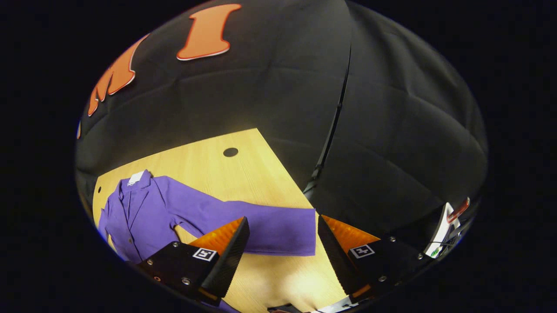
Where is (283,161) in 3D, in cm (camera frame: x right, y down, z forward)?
(2.4, 0.5, 77.6)

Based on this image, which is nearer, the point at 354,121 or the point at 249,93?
the point at 249,93

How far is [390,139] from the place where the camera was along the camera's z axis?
44.2 centimetres

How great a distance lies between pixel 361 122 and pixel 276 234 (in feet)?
1.965

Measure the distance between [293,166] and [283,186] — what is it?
17.96 inches

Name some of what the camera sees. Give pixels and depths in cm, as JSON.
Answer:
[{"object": "black cloth wall", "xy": [335, 118], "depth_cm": 63.5}, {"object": "wooden table", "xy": [243, 174], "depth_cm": 39.2}]

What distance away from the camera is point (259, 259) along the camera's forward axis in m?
0.200

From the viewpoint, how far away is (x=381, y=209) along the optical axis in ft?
1.867

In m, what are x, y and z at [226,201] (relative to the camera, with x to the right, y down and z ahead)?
(-0.124, 0.110, 0.304)

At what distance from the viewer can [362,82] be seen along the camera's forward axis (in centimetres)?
42.8

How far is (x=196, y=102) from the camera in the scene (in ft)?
1.244

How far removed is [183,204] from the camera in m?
0.283

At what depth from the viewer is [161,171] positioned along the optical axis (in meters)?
0.368

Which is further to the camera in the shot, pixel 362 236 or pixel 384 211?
pixel 384 211

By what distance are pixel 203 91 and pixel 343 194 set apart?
36.40 inches

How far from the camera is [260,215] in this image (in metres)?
0.277

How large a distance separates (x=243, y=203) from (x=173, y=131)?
42.1cm

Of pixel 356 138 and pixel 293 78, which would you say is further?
pixel 356 138
